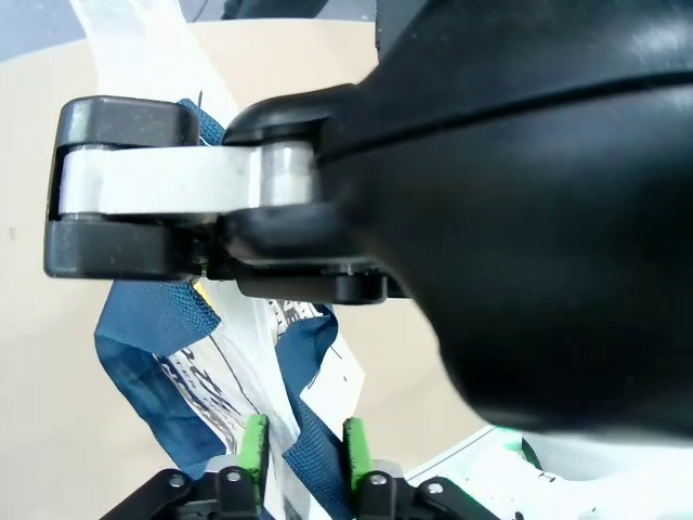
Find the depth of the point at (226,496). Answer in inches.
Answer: about 3.5 inches
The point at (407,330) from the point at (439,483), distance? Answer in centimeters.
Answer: about 37.5 centimeters
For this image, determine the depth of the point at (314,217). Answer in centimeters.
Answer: about 6.8 centimeters
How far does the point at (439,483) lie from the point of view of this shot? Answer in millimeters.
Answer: about 98 millimeters
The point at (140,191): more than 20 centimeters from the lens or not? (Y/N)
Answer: N
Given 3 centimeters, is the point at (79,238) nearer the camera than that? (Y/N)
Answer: N
